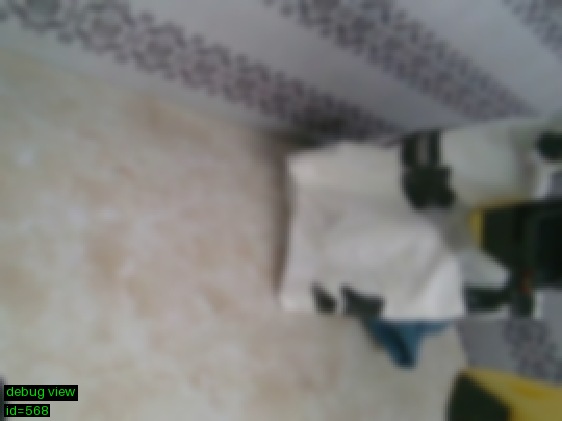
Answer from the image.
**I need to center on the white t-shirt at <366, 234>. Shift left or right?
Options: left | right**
right

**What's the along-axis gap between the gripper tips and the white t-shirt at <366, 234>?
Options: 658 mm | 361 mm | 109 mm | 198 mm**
361 mm

